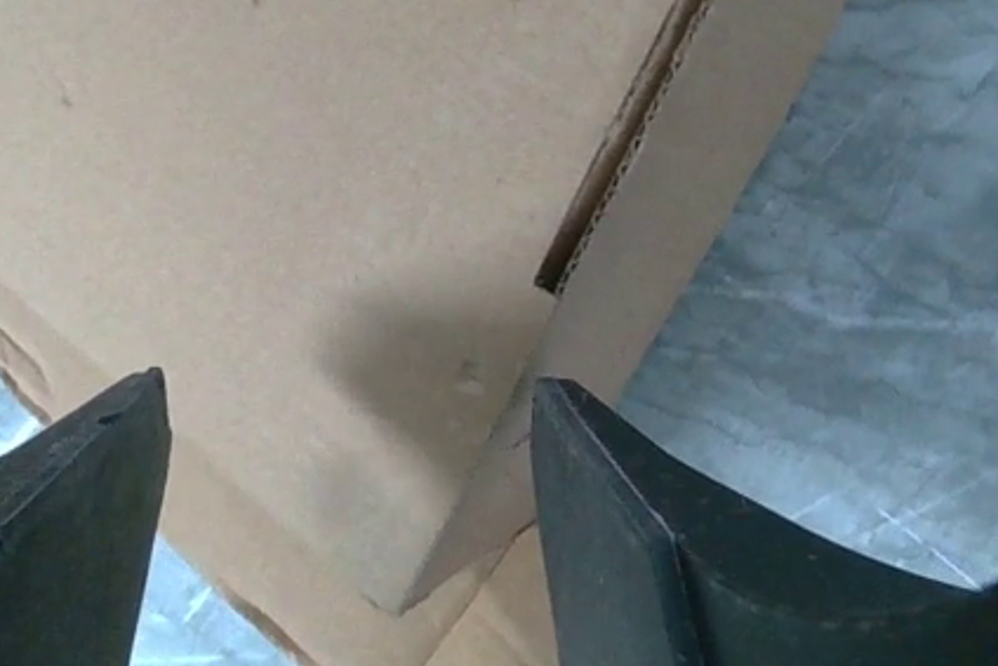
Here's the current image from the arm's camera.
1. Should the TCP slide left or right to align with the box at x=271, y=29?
In this image, the box at x=271, y=29 sits on the gripper's left.
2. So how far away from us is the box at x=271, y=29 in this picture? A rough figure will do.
Measured from the camera, the box at x=271, y=29 is 0.17 meters away.
